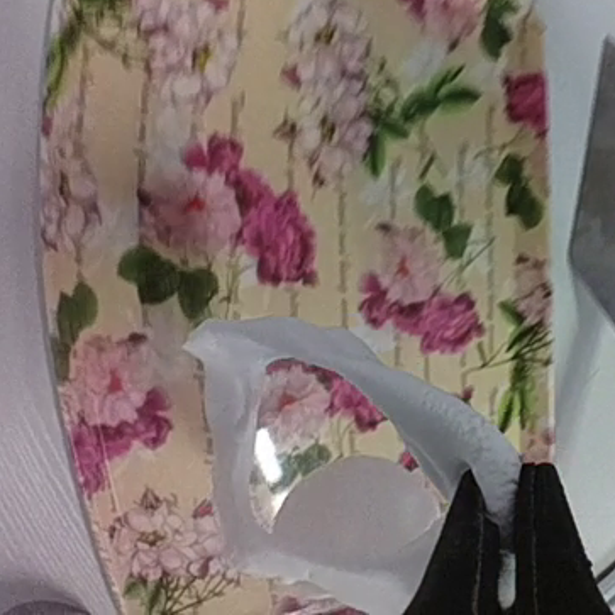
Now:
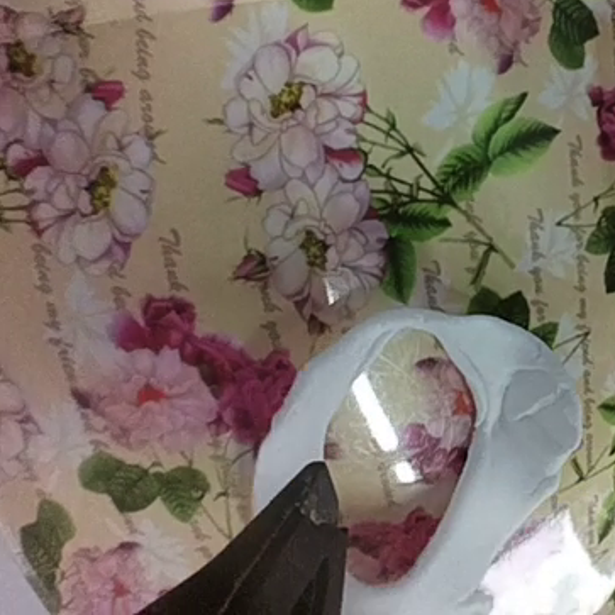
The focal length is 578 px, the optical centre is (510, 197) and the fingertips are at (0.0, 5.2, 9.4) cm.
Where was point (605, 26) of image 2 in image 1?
[516, 35]
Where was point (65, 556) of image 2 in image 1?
[80, 339]
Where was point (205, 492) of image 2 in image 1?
[214, 294]
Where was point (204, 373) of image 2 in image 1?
[238, 195]
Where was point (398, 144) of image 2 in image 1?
[385, 78]
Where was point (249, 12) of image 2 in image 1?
out of view
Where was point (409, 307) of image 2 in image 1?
[378, 183]
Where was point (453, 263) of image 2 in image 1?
[409, 161]
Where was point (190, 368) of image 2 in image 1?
[229, 190]
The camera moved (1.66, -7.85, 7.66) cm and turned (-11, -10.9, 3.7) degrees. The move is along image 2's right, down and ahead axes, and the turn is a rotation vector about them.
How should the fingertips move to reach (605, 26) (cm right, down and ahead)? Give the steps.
Same point in image 1: (516, 35)
Lens distortion: small
With the camera's turn undone = (516, 35) rotated by (11, 10.9, -3.7) degrees = (617, -102)
Shift in y = -102 - 26 = -128 px
Pixels from centre = -102 - 197 = -299 px
Depth = (focal length * move down - pixels from centre * move ahead) / shift = (578 * (-7.85) - (-299) * 7.66) / (-128) = (-4537.3 - (-2290.34)) / (-128) = -2246.96 / (-128) = 17.6 cm
Right of the camera ~ 3.0 cm
Down from the camera ~ -5.4 cm
Offset = (right, down, depth) - fingertips = (3.0, -5.4, 17.6) - (0.0, 5.2, 9.4) = (3.0, -10.6, 8.2) cm
Is that point where the fingertips would close? no
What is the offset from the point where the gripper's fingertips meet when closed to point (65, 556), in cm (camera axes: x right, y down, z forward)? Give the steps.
Same point in image 1: (80, 339)
Lens distortion: too large to triangulate
Depth by eye ~ 10.7 cm
Right of the camera ~ -12.6 cm
Down from the camera ~ 10.1 cm
Offset = (right, down, depth) - fingertips = (-12.6, 10.1, 10.7) - (0.0, 5.2, 9.4) = (-12.6, 4.9, 1.3) cm
Is that point where the fingertips would close? no
